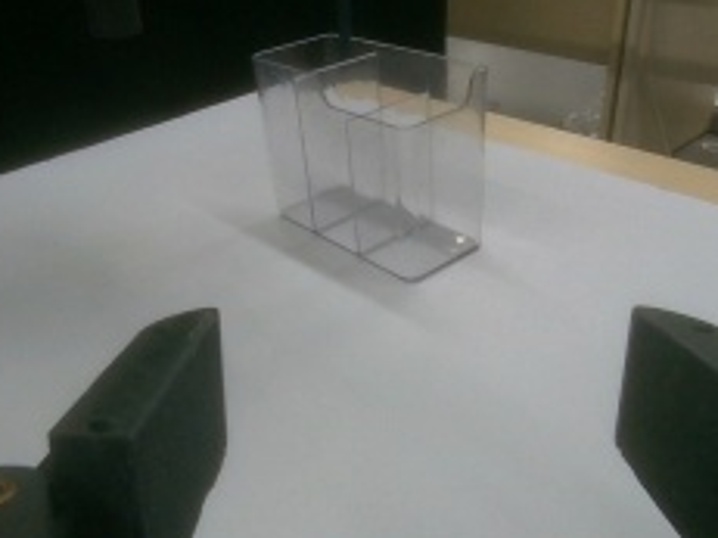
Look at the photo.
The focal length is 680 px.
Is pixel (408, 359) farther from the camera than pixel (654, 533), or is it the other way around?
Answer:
pixel (408, 359)
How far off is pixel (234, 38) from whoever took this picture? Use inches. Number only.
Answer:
40.3
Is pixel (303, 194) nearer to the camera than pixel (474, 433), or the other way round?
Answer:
pixel (474, 433)
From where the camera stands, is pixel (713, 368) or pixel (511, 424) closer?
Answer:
pixel (713, 368)
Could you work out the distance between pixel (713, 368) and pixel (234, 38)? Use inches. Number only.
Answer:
40.6
